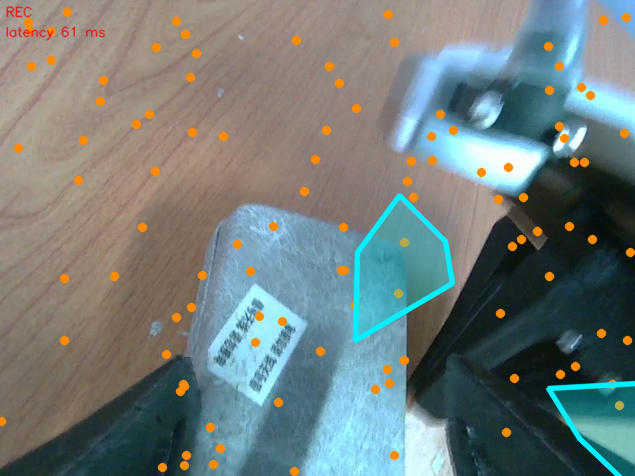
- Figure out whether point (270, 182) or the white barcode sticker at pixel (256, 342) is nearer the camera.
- That would be the white barcode sticker at pixel (256, 342).
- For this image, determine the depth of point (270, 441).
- Depth: 9.9 centimeters.
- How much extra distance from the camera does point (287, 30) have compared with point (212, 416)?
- 10.2 centimeters farther.
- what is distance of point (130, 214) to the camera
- I'd say 13.6 centimeters.
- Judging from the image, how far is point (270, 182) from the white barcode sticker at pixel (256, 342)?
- Close to 7.8 centimeters.
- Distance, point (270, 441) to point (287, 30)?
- 18.7 centimeters
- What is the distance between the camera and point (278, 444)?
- I'd say 10.0 centimeters.
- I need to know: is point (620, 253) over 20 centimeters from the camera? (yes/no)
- No
